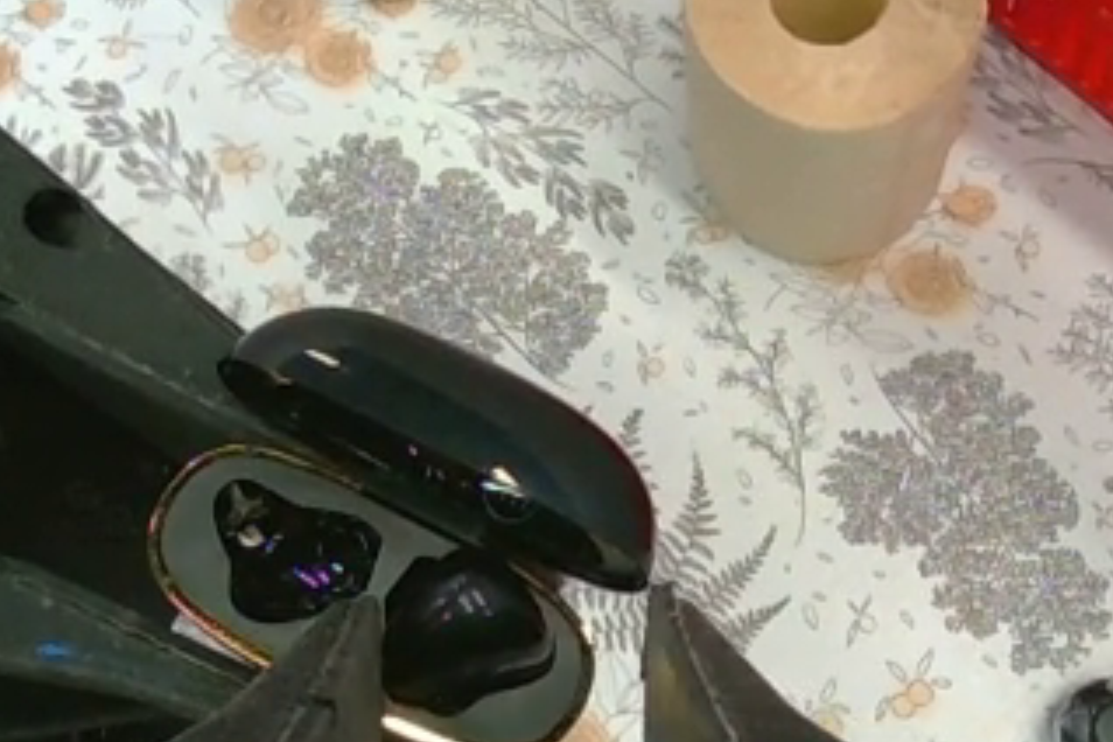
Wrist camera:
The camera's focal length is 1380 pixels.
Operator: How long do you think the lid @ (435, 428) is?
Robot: ~5.1 cm.
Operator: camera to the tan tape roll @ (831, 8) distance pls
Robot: ~49.7 cm.
